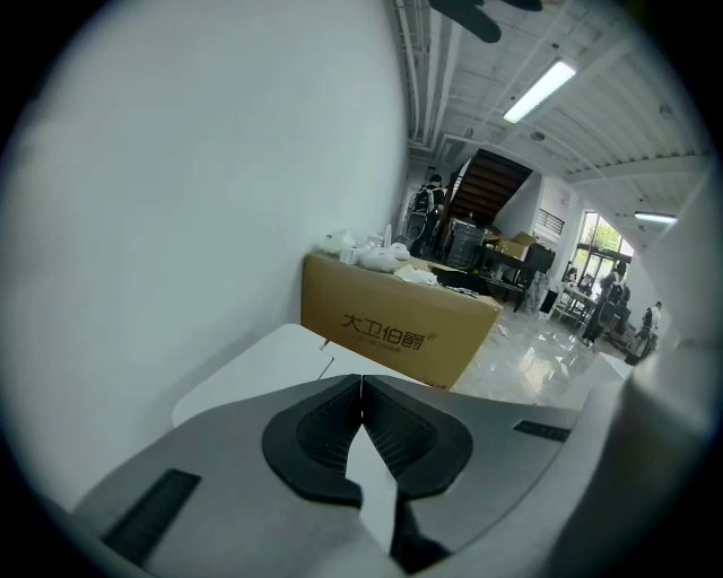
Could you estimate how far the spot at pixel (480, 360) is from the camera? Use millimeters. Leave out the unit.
1190
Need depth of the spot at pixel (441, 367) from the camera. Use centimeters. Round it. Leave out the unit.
67
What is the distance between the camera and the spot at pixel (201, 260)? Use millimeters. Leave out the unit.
297
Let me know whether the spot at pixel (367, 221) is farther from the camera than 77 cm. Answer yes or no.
yes
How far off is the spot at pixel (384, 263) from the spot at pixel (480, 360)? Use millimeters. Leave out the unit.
1275
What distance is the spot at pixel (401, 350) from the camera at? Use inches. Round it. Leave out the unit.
27
